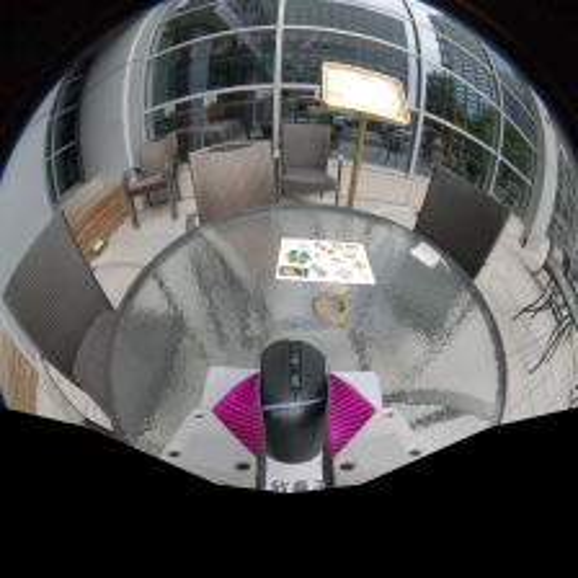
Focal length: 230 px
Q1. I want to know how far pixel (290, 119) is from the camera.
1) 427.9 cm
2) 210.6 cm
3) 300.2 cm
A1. 2

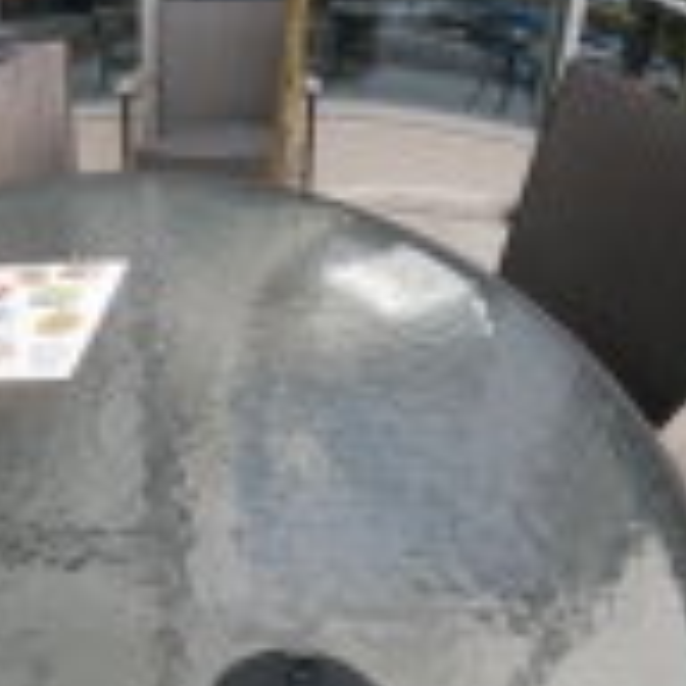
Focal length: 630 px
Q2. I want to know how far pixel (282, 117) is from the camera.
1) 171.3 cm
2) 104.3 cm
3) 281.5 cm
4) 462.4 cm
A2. 2

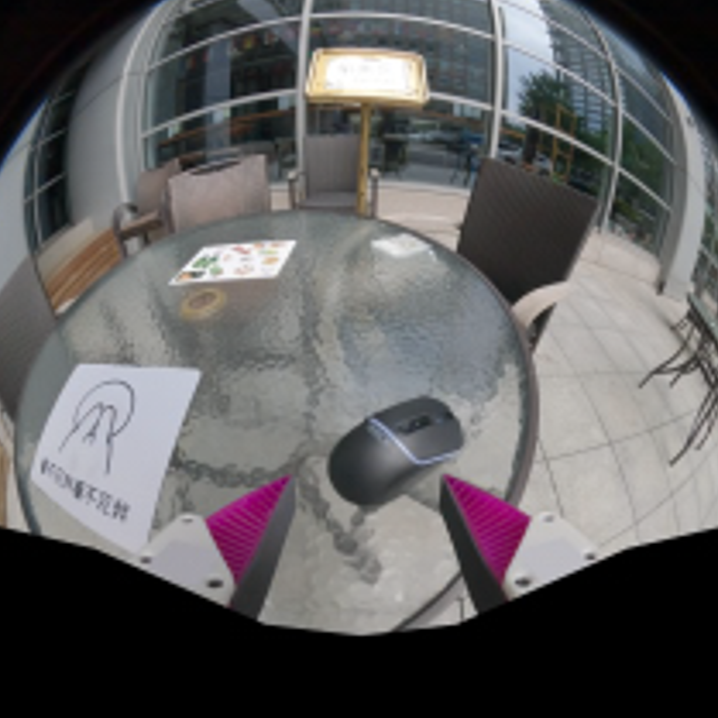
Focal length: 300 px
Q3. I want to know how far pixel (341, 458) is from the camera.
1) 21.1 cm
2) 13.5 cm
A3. 1

